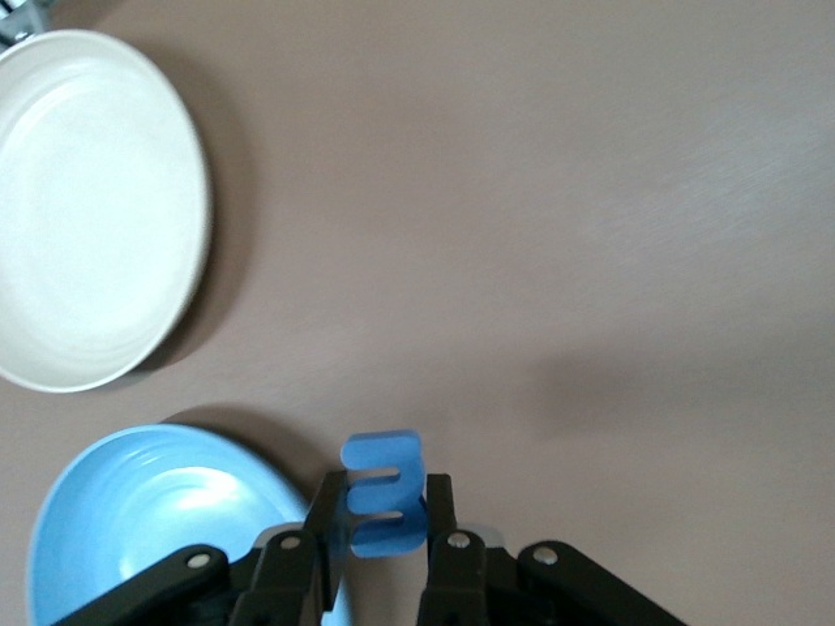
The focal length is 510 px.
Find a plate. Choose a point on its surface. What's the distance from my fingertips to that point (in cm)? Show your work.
Where the fingertips would meet: at (387, 498), depth ≈ 16.4 cm
Plate: at (106, 215), depth ≈ 28.1 cm
Ahead = object depth − fingertip depth = 28.1 − 16.4 = 11.7 cm
Right of the fingertips ≈ -16.5 cm
Down from the fingertips ≈ -11.5 cm
Straight-line distance = √(ahead² + right² + down²) = √(11.7² + (-16.5)² + (-11.5)²) = 23.3 cm
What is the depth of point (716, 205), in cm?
20.5
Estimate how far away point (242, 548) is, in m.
0.259
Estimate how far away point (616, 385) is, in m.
0.217
